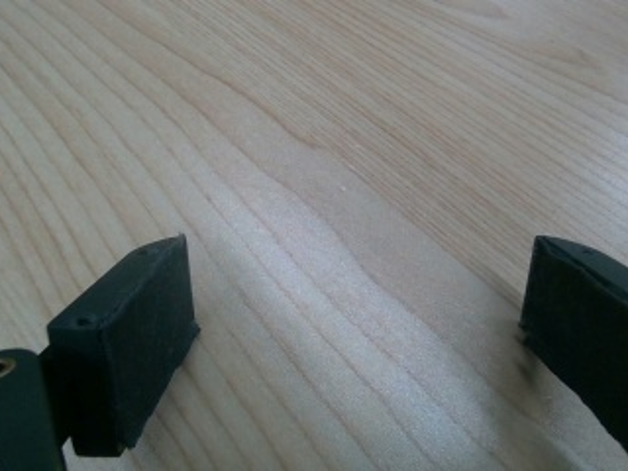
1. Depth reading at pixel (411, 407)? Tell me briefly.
I'd estimate 3.6 inches.
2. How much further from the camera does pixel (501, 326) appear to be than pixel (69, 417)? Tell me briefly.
1.5 inches, approximately.
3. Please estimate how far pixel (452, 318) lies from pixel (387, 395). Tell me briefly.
Roughly 1.0 inches.
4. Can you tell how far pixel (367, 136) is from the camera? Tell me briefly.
Roughly 5.1 inches from the viewpoint.
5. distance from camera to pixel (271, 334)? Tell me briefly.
3.9 inches, roughly.
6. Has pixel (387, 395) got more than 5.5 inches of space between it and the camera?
No
